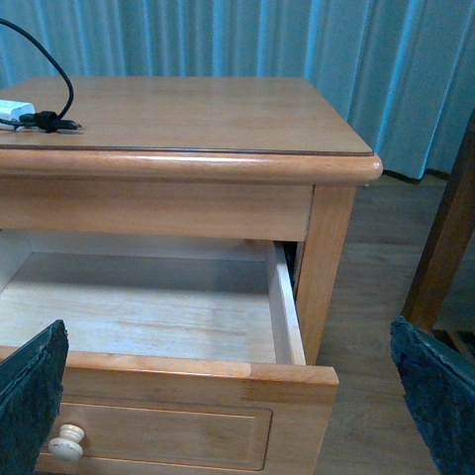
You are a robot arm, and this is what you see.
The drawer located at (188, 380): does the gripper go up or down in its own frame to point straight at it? down
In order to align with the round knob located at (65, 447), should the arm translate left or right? left
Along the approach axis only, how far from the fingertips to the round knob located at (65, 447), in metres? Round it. 0.09 metres
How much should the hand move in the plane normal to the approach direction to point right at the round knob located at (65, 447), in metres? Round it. 0.10 metres to the left; 0.20 metres down
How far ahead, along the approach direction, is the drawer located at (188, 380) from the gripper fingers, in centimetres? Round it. 10 centimetres
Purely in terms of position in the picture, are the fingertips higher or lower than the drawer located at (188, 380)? higher
